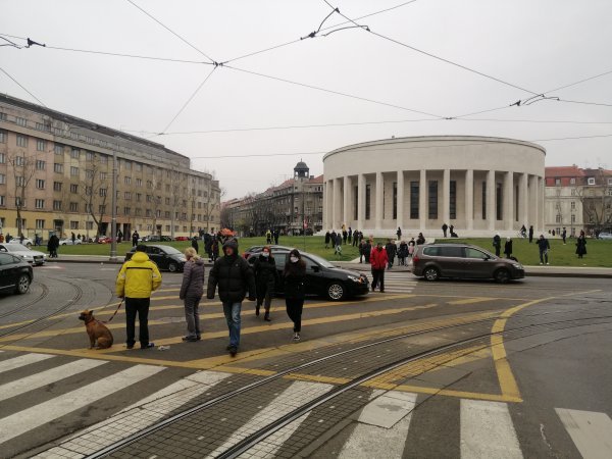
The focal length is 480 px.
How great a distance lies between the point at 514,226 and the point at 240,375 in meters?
64.5

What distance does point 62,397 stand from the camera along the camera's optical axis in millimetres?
5551

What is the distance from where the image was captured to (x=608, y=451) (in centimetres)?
426

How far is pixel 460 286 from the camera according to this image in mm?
18984

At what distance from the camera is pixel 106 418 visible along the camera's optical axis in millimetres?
4910

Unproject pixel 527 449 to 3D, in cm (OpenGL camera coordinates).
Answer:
(195, -193, -426)

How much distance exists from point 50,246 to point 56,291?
22.5m

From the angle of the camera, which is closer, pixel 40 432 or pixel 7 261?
pixel 40 432

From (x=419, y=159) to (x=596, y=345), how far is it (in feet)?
178

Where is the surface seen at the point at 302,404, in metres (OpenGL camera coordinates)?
(-0.04, -1.94, -5.36)

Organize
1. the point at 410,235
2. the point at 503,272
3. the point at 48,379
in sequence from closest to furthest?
the point at 48,379
the point at 503,272
the point at 410,235

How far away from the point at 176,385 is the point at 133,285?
8.64 feet

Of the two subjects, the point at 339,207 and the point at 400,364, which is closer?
the point at 400,364

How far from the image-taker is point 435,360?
24.5 feet

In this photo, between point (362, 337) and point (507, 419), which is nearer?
point (507, 419)

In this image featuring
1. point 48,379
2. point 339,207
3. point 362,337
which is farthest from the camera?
point 339,207

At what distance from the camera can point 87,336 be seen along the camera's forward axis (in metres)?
9.09

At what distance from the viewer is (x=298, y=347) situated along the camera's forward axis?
8.26 metres

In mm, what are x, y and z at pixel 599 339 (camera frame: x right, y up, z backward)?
(5583, -2088, -9219)

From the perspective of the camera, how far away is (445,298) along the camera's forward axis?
14977 mm

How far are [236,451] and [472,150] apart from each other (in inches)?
2409

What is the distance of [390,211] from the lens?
66.1 meters

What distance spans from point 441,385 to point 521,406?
1047mm
